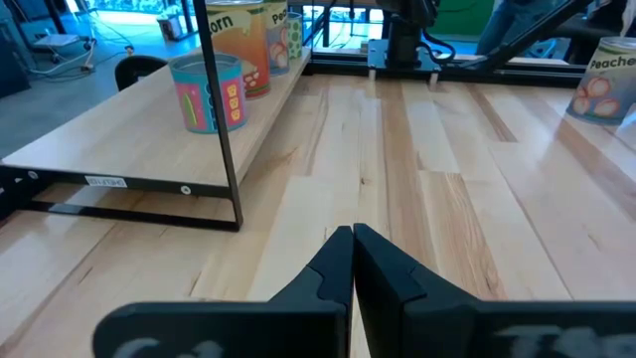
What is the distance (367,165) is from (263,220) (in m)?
0.13

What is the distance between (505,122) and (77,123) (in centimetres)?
50.2

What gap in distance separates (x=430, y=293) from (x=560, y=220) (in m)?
0.29

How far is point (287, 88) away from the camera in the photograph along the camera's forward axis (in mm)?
403

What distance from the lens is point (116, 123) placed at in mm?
314

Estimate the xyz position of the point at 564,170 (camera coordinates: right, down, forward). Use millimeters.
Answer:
(261, -12, 342)

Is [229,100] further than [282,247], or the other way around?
[229,100]

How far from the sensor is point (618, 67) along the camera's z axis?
390mm

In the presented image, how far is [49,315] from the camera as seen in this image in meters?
0.20

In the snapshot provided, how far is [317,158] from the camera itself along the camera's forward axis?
13.83 inches

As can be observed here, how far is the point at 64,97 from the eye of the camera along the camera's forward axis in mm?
2315

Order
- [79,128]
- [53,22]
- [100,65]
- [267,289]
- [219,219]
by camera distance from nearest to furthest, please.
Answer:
[267,289], [219,219], [79,128], [100,65], [53,22]

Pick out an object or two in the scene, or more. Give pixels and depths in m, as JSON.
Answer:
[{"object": "raised wooden shelf", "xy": [130, 134], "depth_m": 0.298}]

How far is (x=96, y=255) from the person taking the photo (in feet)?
0.78

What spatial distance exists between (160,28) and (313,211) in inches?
155.50

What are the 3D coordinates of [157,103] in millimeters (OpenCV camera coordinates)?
(-181, -87, 355)

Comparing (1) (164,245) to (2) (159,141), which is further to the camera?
(2) (159,141)

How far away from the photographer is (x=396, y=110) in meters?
0.46
